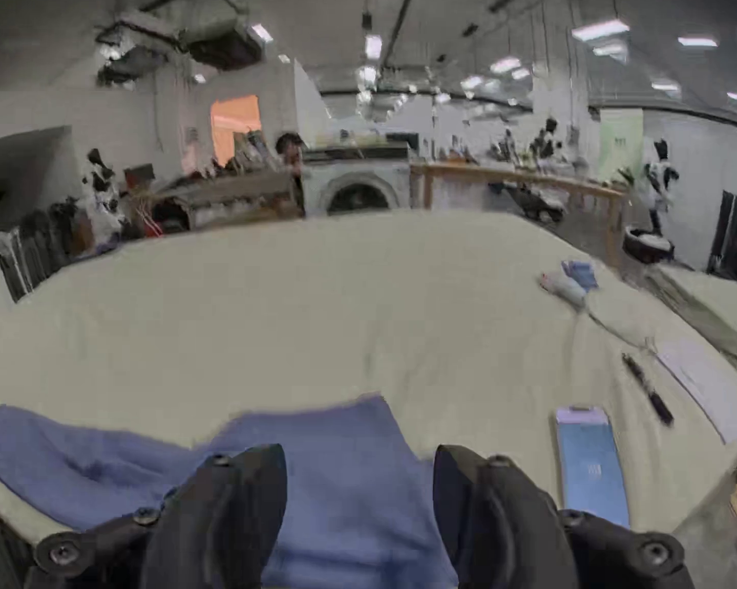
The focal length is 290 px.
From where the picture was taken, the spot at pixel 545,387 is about 12.9in away.
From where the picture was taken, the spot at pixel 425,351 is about 16.1in away.
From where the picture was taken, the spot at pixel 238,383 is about 14.0in away.
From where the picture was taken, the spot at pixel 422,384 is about 13.7in away.
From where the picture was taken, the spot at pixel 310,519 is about 7.7in away.
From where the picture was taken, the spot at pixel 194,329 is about 19.1in away.
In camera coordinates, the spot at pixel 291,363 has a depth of 15.5in.
